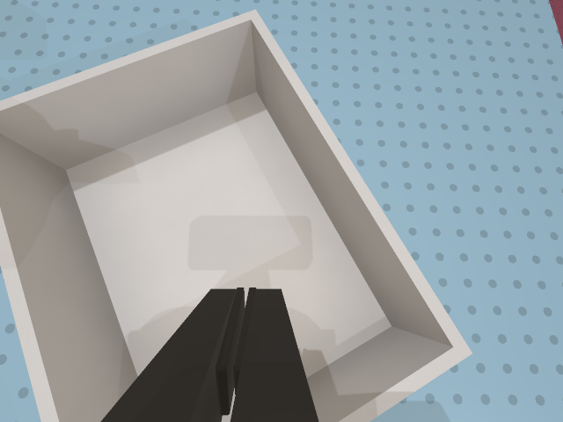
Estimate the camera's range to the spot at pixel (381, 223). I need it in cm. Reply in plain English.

The range from the camera to the spot at pixel (381, 223) is 12.2cm.

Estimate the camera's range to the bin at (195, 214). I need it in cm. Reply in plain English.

The range from the camera to the bin at (195, 214) is 18.0cm.

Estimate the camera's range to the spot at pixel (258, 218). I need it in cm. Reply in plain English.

The range from the camera to the spot at pixel (258, 218) is 18.1cm.

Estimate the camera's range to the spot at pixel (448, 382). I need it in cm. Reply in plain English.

The range from the camera to the spot at pixel (448, 382) is 16.2cm.

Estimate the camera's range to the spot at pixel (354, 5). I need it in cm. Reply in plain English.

The range from the camera to the spot at pixel (354, 5) is 23.7cm.

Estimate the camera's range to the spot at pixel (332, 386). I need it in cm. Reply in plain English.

The range from the camera to the spot at pixel (332, 386) is 13.0cm.

